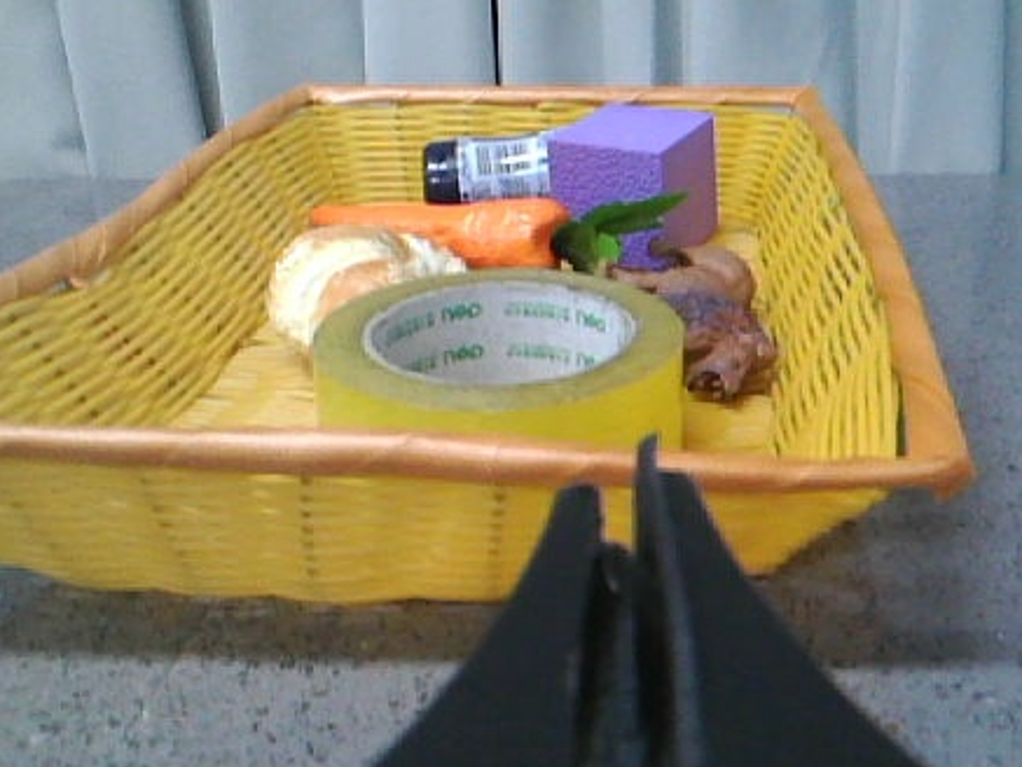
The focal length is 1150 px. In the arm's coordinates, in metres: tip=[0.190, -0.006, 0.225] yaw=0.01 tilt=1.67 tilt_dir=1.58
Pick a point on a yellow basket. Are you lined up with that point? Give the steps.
Yellow basket: at (148, 513)
Spot straight below the gripper: below the image
Offset right in the image ~ -0.119 m
Offset up in the image ~ 0.153 m
Image right, in the arm's axes = (cos(yaw), sin(yaw)) = (cos(0.01), sin(0.01)) = (1.000, 0.010)
Image up, in the arm's axes = (-sin(yaw), cos(yaw)) = (-0.010, 1.000)
Move = offset right * image right + offset up * image up = -0.119 * (1.000, 0.010) + 0.153 * (-0.010, 1.000) = (-0.121, 0.152) m
Target = tip + move = (0.190, -0.006) + (-0.121, 0.152) = (0.069, 0.146) m
Length of the move = sqrt((-0.121)**2 + 0.152**2) = 0.194 m
Lined up (within 0.02 m)? 0.194 >= 0.02, so no
